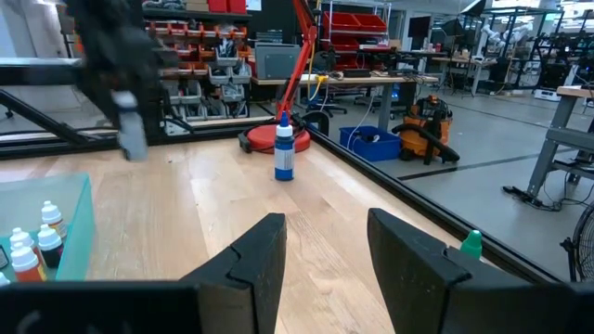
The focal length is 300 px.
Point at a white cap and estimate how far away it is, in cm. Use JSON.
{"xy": [50, 212], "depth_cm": 33.9}
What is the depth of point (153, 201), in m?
0.454
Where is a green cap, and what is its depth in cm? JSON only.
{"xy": [471, 240], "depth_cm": 19.5}
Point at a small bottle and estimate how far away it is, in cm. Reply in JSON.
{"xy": [50, 244], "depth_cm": 30.5}
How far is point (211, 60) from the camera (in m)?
2.244
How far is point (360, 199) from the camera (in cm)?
47.6
